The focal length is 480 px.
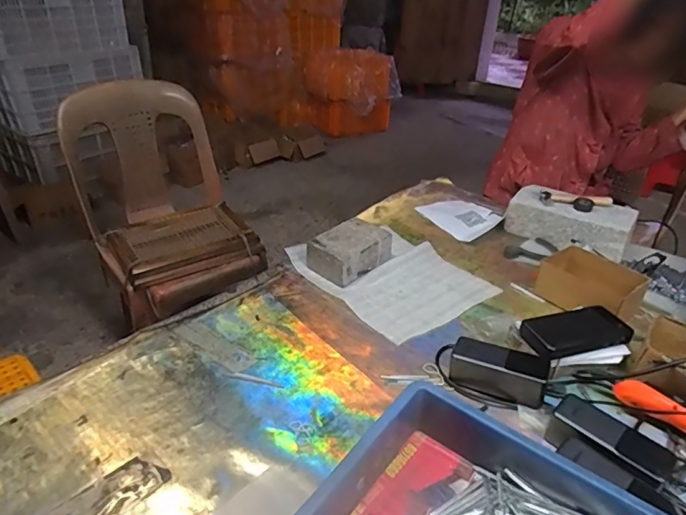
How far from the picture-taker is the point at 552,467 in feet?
1.672

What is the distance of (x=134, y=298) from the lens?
1.097 metres

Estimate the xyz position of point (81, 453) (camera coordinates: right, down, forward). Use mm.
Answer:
(-306, 230, 569)

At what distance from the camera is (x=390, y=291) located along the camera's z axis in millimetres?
863

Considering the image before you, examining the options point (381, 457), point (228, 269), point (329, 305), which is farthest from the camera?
point (228, 269)

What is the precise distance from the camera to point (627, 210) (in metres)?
1.010

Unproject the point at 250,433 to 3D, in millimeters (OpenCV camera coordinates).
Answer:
(-116, 220, 603)

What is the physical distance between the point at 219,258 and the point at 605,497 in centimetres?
94.4

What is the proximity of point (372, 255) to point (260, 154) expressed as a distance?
176.3 cm

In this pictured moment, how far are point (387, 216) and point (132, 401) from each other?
682mm

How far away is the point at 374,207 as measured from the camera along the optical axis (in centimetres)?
113.4

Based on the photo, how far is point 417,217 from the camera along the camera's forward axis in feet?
3.703

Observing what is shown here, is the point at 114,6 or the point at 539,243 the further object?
the point at 114,6

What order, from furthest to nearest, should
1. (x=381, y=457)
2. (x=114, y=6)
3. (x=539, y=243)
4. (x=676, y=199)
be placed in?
(x=114, y=6) → (x=676, y=199) → (x=539, y=243) → (x=381, y=457)

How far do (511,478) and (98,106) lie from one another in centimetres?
117.5

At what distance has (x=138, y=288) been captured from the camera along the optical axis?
1094 mm

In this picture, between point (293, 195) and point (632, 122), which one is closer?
point (632, 122)

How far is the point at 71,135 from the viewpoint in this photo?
118.1 cm

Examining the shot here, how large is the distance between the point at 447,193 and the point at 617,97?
46.5 centimetres

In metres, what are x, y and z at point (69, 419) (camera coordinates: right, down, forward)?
(-0.342, 0.203, 0.607)

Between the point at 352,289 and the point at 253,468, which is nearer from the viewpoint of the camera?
the point at 253,468

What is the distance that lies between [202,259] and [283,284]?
0.389 meters

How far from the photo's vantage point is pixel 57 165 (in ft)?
6.225
